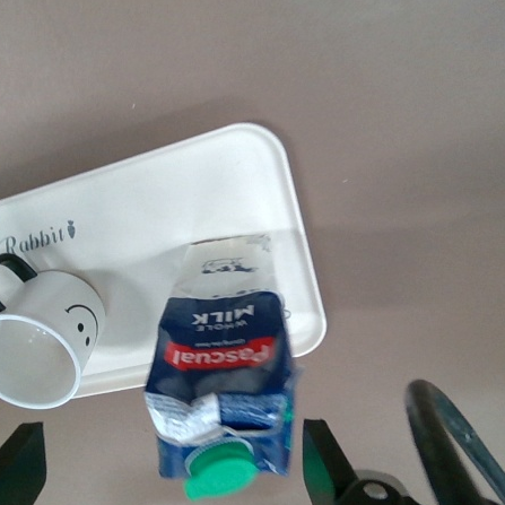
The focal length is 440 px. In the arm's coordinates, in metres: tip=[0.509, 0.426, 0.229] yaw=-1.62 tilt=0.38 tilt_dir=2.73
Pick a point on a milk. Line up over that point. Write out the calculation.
Milk: pixel (223, 362)
Spot straight below the gripper: (224, 217)
Error right in the picture ≈ 0.015 m
Error up in the picture ≈ -0.010 m
Picture right, in the arm's axes = (cos(yaw), sin(yaw)) = (cos(-1.62), sin(-1.62)) = (-0.049, -0.999)
Picture up, in the arm's axes = (-sin(yaw), cos(yaw)) = (0.999, -0.049)
Move = error right × picture right + error up × picture up = 0.015 × (-0.049, -0.999) + (-0.010) × (0.999, -0.049) = (-0.011, -0.014) m
New position = tip + move = (0.509, 0.426) + (-0.011, -0.014) = (0.498, 0.412) m
Distance to move = √((-0.011)² + (-0.014)²) = 0.018 m
Lined up before moving (within 0.02 m)? 0.018 < 0.02, so yes
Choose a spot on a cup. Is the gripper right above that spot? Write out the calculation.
Cup: pixel (36, 340)
Spot straight below the gripper: (224, 217)
Error right in the picture ≈ -0.169 m
Error up in the picture ≈ -0.112 m
Picture right, in the arm's axes = (cos(yaw), sin(yaw)) = (cos(-1.62), sin(-1.62)) = (-0.049, -0.999)
Picture up, in the arm's axes = (-sin(yaw), cos(yaw)) = (0.999, -0.049)
Move = error right × picture right + error up × picture up = -0.169 × (-0.049, -0.999) + (-0.112) × (0.999, -0.049) = (-0.104, 0.174) m
New position = tip + move = (0.509, 0.426) + (-0.104, 0.174) = (0.405, 0.600) m
Distance to move = √((-0.104)² + 0.174²) = 0.203 m
Lined up (within 0.02 m)? 0.203 ≥ 0.02, so no
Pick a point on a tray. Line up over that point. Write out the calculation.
Tray: pixel (156, 211)
Spot straight below the gripper: (224, 217)
Error right in the picture ≈ -0.056 m
Error up in the picture ≈ 0.004 m
Picture right, in the arm's axes = (cos(yaw), sin(yaw)) = (cos(-1.62), sin(-1.62)) = (-0.049, -0.999)
Picture up, in the arm's axes = (-sin(yaw), cos(yaw)) = (0.999, -0.049)
Move = error right × picture right + error up × picture up = -0.056 × (-0.049, -0.999) + 0.004 × (0.999, -0.049) = (0.007, 0.056) m
New position = tip + move = (0.509, 0.426) + (0.007, 0.056) = (0.516, 0.482) m
Distance to move = √(0.007² + 0.056²) = 0.056 m
Lined up before moving (within 0.02 m)? 0.056 ≥ 0.02, so no
